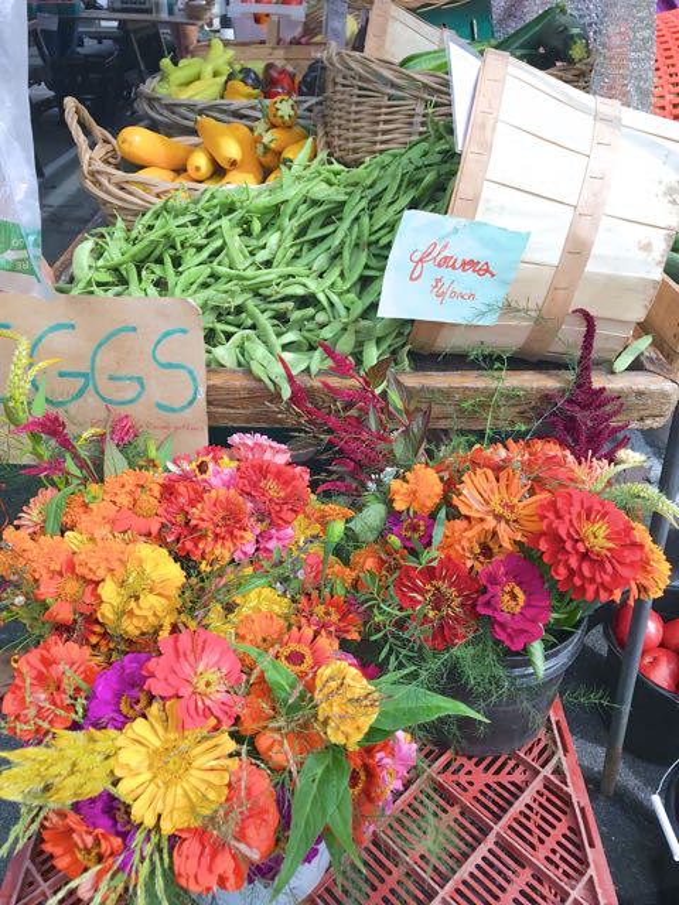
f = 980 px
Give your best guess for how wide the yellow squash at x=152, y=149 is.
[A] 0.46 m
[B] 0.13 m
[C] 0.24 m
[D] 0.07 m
[D] 0.07 m
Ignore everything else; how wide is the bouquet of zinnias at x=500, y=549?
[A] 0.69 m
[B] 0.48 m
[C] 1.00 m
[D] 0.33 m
[D] 0.33 m
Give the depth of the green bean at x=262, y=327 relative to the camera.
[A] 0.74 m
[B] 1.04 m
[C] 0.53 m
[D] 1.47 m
[D] 1.47 m
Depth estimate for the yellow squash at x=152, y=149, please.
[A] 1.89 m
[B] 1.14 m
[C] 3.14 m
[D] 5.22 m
[A] 1.89 m
